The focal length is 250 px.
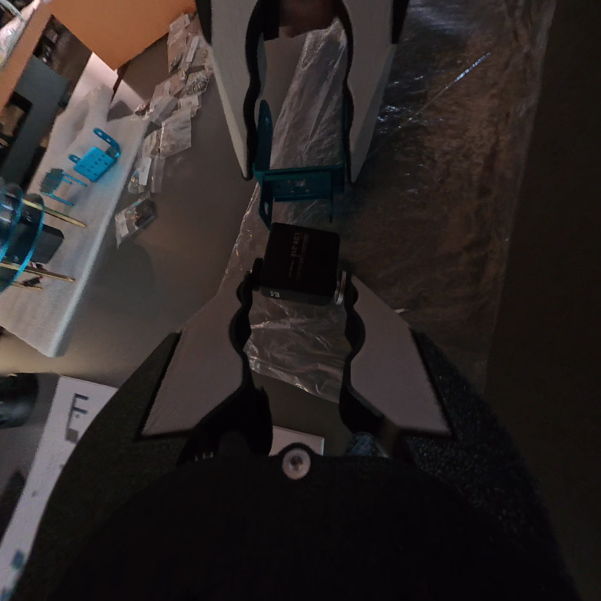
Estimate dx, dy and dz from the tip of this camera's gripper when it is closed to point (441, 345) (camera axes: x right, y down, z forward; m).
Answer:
(0.072, 0.037, -0.024)

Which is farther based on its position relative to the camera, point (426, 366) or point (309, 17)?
point (309, 17)

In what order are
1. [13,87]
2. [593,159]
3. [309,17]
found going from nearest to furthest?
1. [593,159]
2. [309,17]
3. [13,87]

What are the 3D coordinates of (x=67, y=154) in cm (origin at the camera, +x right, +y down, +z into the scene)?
(-31.9, -20.0, 34.6)

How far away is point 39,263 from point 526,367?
479 mm

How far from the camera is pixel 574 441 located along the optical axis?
4.01 inches

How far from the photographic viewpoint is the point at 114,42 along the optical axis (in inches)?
14.46

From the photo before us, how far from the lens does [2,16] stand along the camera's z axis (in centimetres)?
122.2

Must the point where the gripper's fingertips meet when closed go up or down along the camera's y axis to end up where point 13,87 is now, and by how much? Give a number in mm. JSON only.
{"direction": "up", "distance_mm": 637}

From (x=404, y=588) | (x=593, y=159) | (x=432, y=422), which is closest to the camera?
(x=404, y=588)

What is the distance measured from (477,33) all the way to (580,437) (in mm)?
232

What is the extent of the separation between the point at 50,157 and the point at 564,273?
59.0cm

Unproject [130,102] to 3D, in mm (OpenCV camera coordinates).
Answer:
(-240, -279, 355)

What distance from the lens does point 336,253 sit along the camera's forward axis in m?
0.141

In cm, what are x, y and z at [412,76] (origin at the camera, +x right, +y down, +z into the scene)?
(7.7, -15.4, 17.3)

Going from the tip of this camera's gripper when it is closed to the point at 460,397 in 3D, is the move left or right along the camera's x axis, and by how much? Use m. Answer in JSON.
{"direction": "right", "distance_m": 0.044}

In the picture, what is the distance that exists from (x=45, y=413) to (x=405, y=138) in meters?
0.405

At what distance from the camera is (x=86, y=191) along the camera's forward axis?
33.2 centimetres

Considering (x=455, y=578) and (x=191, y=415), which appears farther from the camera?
(x=191, y=415)

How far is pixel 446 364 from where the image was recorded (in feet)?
0.260

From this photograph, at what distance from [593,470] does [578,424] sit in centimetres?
1.6

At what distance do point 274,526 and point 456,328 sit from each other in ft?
0.398

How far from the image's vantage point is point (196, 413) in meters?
0.065

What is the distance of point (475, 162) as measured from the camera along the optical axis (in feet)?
0.469

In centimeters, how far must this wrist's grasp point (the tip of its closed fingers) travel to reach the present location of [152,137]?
28.8

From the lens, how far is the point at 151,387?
71mm

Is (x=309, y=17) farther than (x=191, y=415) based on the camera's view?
Yes
